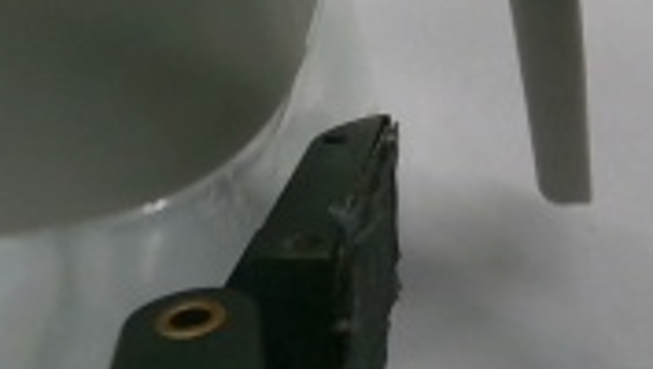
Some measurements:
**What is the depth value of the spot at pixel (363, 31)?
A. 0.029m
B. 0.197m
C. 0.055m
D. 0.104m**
B

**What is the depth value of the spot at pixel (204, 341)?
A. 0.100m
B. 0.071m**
B

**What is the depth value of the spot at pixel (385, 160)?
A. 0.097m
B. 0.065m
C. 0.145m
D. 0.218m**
A

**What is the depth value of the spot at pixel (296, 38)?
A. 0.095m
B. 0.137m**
A

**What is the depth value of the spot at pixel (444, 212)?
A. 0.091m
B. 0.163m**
B

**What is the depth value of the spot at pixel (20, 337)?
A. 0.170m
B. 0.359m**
A

